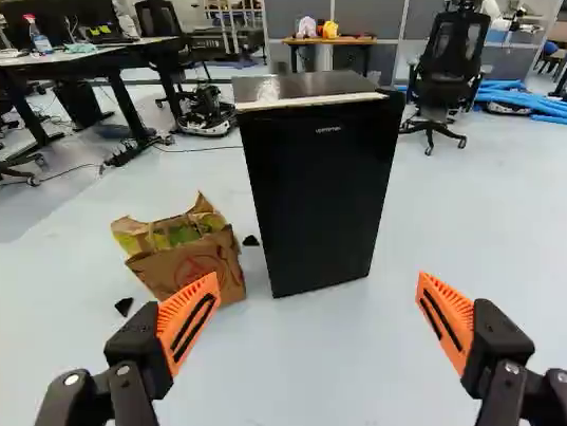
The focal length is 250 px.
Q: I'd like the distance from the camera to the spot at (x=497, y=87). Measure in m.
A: 2.849 meters from the camera.
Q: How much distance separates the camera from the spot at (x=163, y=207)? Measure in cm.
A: The camera is 173.9 centimeters from the spot at (x=163, y=207).
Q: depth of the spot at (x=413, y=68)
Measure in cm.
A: Depth: 205.8 centimeters.
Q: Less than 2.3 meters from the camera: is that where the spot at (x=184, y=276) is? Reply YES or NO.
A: YES
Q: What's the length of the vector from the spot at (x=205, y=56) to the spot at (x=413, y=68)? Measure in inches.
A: Close to 179.3 inches.
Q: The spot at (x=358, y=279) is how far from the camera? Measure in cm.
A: 113.6 centimeters.
